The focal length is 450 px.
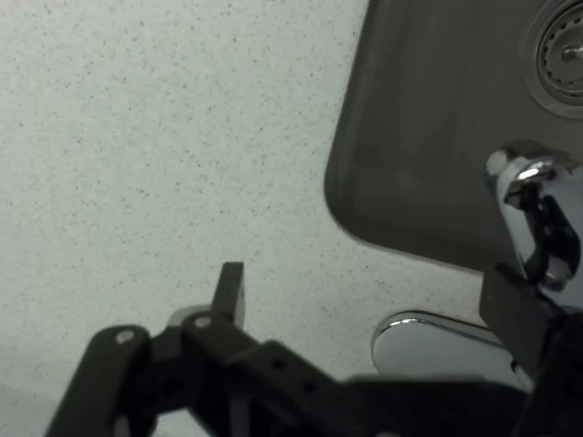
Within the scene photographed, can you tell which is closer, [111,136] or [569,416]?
[569,416]

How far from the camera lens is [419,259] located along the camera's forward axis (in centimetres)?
29.6

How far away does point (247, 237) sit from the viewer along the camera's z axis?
305 millimetres

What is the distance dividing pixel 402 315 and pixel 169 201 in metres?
0.18

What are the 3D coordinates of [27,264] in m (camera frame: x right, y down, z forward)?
(-0.204, 0.035, 0.338)

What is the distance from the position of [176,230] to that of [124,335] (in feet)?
0.69

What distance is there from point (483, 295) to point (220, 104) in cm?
19.1

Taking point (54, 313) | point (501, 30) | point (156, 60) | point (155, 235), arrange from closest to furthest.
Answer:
1. point (156, 60)
2. point (155, 235)
3. point (54, 313)
4. point (501, 30)

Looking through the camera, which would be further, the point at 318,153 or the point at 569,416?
the point at 318,153

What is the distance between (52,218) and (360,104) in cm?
26.9

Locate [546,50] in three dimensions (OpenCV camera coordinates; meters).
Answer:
(0.218, -0.144, 0.390)

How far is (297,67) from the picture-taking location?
0.873 feet

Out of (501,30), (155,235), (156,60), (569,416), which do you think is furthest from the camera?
(501,30)

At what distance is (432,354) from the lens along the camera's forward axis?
302mm

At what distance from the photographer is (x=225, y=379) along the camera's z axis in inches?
3.79

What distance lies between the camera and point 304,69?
266 mm

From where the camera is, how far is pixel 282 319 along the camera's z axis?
0.32 metres

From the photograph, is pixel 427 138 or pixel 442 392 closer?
pixel 442 392

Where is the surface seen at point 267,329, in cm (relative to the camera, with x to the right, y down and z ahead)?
(-1.8, 8.1, 32.6)

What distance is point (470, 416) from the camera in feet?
0.28

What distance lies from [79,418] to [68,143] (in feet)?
0.86

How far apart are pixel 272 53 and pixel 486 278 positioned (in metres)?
0.18

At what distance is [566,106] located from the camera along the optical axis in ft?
1.30
